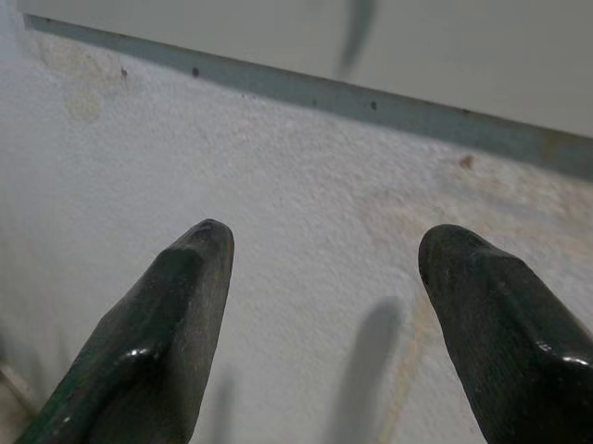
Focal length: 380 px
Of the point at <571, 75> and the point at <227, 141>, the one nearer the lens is the point at <571, 75>.
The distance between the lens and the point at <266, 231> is 17 cm.
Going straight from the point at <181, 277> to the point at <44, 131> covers 27 cm.
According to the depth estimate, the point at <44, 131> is 27 cm from the camera.
